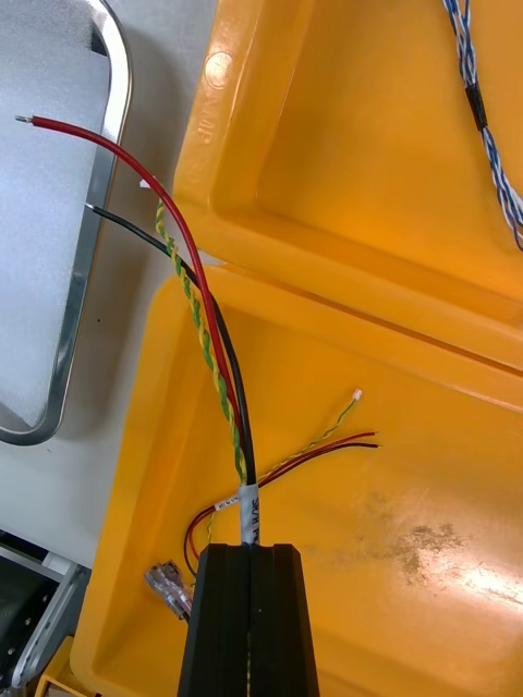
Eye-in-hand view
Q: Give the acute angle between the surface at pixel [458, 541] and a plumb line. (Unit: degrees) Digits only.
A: 85
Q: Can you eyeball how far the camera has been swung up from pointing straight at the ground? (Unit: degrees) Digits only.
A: 22
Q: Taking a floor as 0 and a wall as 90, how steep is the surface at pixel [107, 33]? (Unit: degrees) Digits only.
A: 12
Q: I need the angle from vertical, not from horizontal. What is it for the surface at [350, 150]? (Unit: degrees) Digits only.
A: 85
